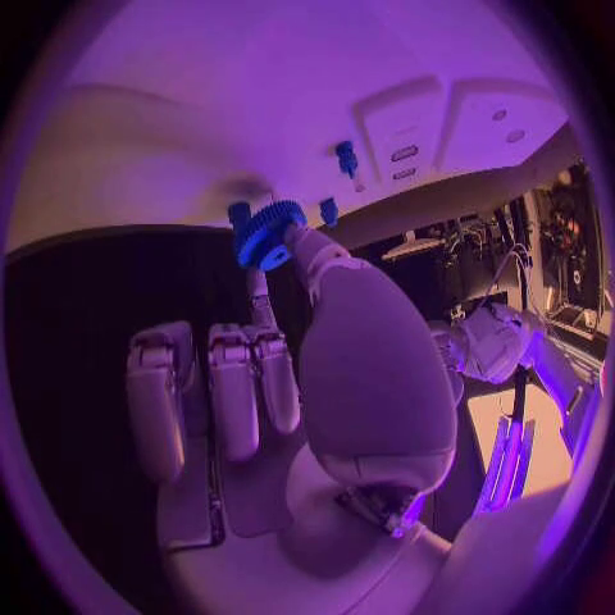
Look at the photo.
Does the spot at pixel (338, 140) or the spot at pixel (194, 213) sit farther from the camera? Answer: The spot at pixel (194, 213).
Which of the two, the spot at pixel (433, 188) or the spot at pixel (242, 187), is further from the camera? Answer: The spot at pixel (433, 188).
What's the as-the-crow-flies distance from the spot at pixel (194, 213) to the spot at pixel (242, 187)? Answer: 1.9 inches.
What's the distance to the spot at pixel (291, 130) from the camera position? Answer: 3.2 inches.
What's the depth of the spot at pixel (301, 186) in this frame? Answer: 5.9 inches.
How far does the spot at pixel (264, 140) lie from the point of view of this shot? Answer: 3.3 inches.
